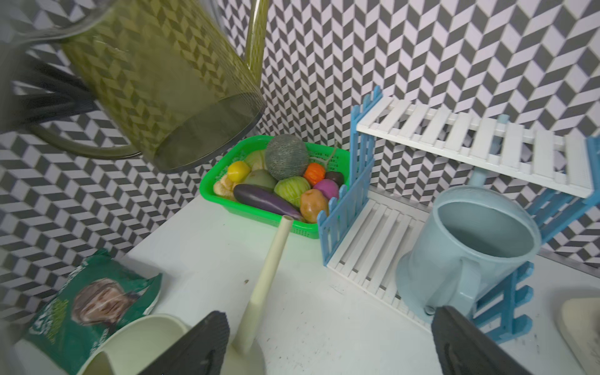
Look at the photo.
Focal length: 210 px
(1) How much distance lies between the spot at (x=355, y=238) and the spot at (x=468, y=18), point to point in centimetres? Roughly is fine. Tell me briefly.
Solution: About 41 centimeters apart.
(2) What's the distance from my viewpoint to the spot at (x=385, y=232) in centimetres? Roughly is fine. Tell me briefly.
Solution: Estimated at 50 centimeters.
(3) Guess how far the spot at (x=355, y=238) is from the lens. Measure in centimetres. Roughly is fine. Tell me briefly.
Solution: Roughly 50 centimeters.
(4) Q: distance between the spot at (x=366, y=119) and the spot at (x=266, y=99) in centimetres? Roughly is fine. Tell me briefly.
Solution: Straight line: 40 centimeters.
